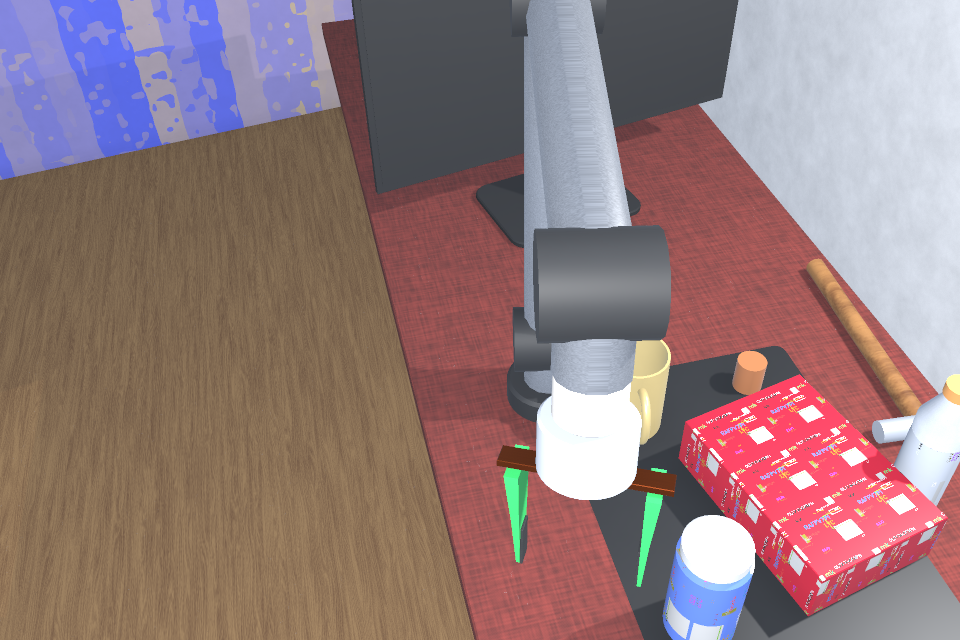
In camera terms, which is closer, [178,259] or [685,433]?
[685,433]

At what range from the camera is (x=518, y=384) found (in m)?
1.102

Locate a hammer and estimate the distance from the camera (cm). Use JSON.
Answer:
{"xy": [871, 355], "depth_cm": 114.1}

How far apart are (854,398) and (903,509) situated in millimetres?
222

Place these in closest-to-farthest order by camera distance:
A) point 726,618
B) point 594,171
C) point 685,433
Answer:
point 594,171
point 726,618
point 685,433

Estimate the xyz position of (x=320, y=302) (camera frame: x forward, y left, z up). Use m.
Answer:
(2.437, 0.425, 0.047)

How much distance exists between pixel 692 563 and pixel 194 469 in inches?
58.59

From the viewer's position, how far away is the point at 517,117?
1292 mm

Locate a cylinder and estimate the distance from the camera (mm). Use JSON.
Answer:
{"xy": [749, 372], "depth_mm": 1100}

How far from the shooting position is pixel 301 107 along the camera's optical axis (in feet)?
10.313

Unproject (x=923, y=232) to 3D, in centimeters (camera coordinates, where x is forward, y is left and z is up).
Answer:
(146.2, -70.8, 14.0)

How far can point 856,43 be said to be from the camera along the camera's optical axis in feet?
5.071

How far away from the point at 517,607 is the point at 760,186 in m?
0.832

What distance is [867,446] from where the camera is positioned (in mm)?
978

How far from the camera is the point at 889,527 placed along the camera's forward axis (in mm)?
904

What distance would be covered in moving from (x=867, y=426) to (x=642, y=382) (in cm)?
29.7

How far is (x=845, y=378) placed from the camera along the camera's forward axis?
3.745 ft

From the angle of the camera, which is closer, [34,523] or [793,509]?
[793,509]

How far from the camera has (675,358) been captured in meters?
1.176
